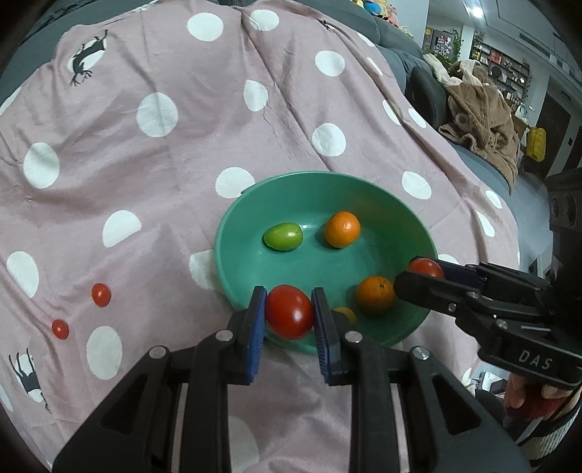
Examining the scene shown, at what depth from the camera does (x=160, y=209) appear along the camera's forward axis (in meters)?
0.30

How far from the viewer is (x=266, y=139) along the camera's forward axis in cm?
39.1

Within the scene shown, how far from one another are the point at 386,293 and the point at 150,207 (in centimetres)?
33.9

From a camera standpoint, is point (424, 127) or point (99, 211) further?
point (424, 127)

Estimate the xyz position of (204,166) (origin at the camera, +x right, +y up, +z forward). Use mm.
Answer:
(-146, 119, 341)

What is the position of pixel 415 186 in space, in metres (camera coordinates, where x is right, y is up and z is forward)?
(0.242, 0.099, 0.376)

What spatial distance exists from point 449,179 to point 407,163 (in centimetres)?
11.0

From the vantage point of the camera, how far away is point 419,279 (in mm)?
107

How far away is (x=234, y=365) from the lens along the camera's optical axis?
0.07m

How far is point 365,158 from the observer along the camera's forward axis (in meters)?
0.39

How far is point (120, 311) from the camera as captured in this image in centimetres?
20.3

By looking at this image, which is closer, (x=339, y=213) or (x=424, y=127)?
(x=339, y=213)

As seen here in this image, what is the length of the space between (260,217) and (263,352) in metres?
0.15

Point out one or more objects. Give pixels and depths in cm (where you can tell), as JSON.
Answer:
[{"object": "pink cloth", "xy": [163, 163], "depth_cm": 29.1}, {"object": "red tomato", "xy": [288, 310], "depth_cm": 10.2}, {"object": "brown blanket", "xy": [483, 120]}, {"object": "green fruit", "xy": [283, 237], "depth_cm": 25.6}, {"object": "green bowl", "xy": [254, 203], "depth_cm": 23.4}]

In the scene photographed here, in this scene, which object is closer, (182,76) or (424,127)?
(182,76)

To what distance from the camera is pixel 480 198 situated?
35.0cm

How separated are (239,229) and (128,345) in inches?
7.40

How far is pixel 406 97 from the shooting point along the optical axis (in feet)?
2.45
